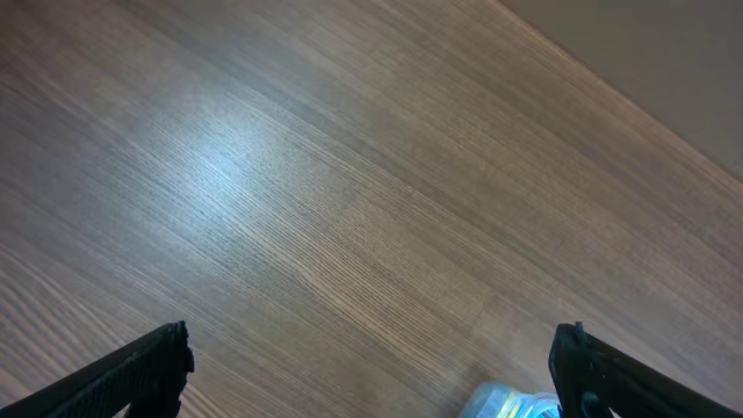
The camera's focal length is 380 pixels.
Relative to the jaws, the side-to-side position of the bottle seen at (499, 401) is 11.4 cm to the right.
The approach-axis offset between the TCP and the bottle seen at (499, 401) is 15.7 cm.
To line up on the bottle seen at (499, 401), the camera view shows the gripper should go down.
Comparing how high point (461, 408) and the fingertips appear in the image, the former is lower.
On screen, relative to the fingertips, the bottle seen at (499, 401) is lower.
